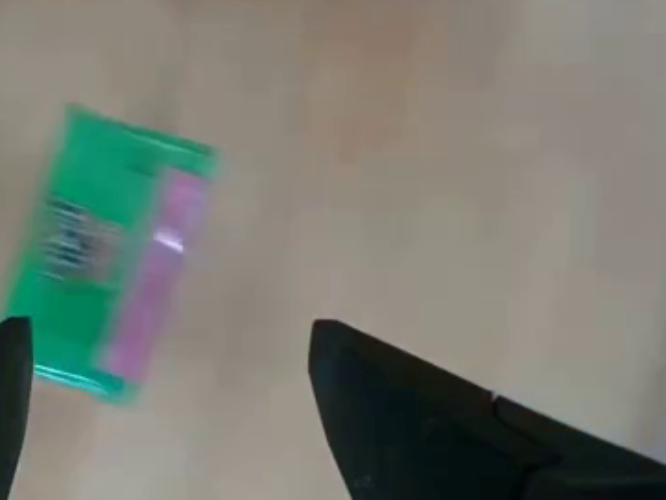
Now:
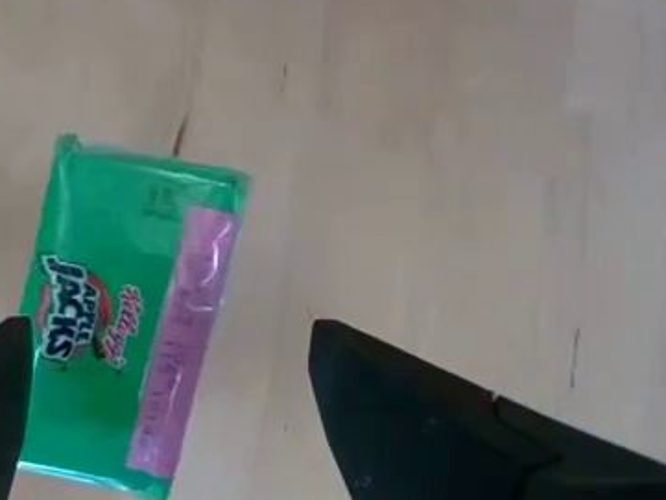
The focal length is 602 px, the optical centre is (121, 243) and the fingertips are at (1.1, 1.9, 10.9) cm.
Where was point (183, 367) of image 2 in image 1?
[154, 293]
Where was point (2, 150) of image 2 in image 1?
[7, 123]
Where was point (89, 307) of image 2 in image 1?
[83, 238]
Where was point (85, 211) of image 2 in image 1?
[86, 162]
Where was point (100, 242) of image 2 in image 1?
[96, 188]
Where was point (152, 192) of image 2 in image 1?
[139, 154]
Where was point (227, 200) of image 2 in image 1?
[200, 166]
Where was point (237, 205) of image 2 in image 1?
[207, 171]
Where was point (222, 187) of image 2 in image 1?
[197, 156]
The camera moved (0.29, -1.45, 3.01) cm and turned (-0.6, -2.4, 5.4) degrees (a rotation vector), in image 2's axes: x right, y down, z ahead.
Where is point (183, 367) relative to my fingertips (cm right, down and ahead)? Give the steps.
Match in image 1: (154, 293)
Lens distortion: small
With the camera's turn undone = (154, 293) rotated by (0.6, 2.4, -5.4) degrees = (184, 282)
Parallax in y = 282 - 367 = -85 px
Pixels from centre = 282 - 243 = 39 px
Depth = (focal length * move down - pixels from centre * move ahead) / parallax = (602 * (-1.45) - 39 * 3.01) / (-85) = (-872.9 - 117.39) / (-85) = -990.29 / (-85) = 11.7 cm
Right of the camera = (x - centre x) * depth / focal length = (183 - 121) * 11.7 / 602 = 1.2 cm
Down from the camera = (y - centre y) * depth / focal length = (367 - 243) * 11.7 / 602 = 2.4 cm
From the fingertips = (right, down, depth) - fingertips = (1.2, 2.4, 11.7) - (1.1, 1.9, 10.9) = (0.1, 0.5, 0.8) cm
Would closing now pinch that exact spot? yes
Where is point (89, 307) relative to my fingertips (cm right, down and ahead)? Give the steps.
Match in image 1: (83, 238)
Lens distortion: small
With the camera's turn undone = (83, 238) rotated by (0.6, 2.4, -5.4) degrees = (108, 234)
Parallax in y = 234 - 307 = -73 px
Pixels from centre = 234 - 243 = -9 px
Depth = (focal length * move down - pixels from centre * move ahead) / parallax = (602 * (-1.45) - (-9) * 3.01) / (-73) = (-872.9 - (-27.09)) / (-73) = -845.81 / (-73) = 11.6 cm
Right of the camera = (x - centre x) * depth / focal length = (89 - 121) * 11.6 / 602 = -0.6 cm
Down from the camera = (y - centre y) * depth / focal length = (307 - 243) * 11.6 / 602 = 1.2 cm
From the fingertips = (right, down, depth) - fingertips = (-0.6, 1.2, 11.6) - (1.1, 1.9, 10.9) = (-1.7, -0.7, 0.7) cm
Would closing now pinch that exact spot? maybe
